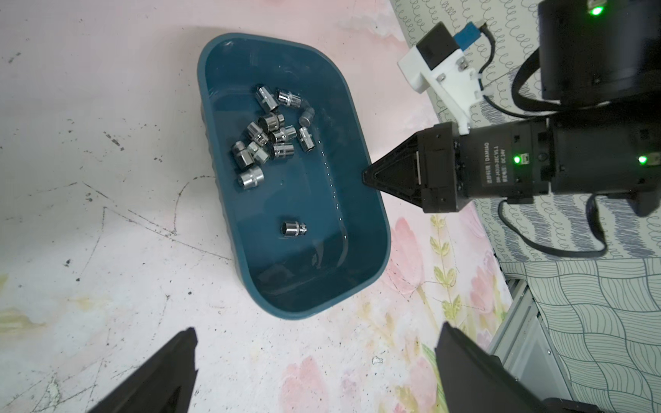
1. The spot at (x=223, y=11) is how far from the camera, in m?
~0.301 metres
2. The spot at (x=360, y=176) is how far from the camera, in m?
~0.304 metres
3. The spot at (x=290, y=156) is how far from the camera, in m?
~0.308 metres
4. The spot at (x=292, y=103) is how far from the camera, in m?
~0.316 metres
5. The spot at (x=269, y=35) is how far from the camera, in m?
~0.334 metres
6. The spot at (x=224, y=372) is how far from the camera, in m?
~0.230 metres
